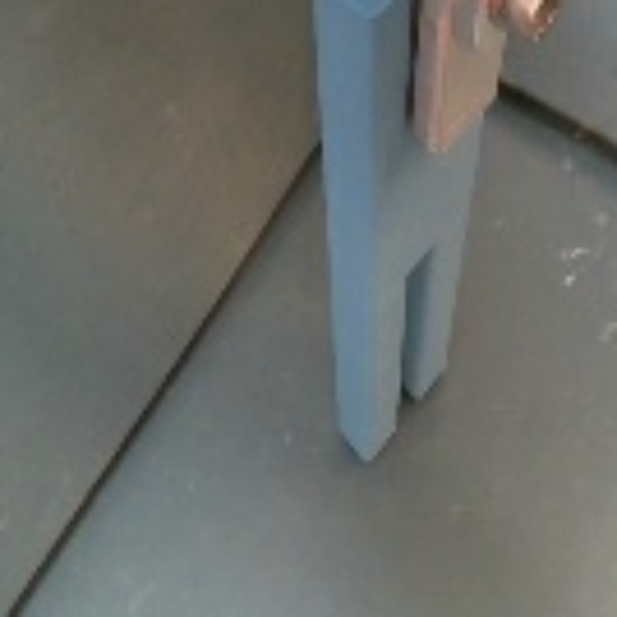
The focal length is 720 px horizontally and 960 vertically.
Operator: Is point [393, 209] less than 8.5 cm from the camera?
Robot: no
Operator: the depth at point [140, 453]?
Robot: 25.7 cm
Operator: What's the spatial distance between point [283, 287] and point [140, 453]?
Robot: 6.8 cm
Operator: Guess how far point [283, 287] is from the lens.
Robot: 27.8 cm
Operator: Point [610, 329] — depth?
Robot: 25.9 cm
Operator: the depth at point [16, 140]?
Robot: 22.9 cm
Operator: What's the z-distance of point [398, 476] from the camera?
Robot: 24.5 cm
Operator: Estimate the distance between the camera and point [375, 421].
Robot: 23.4 cm
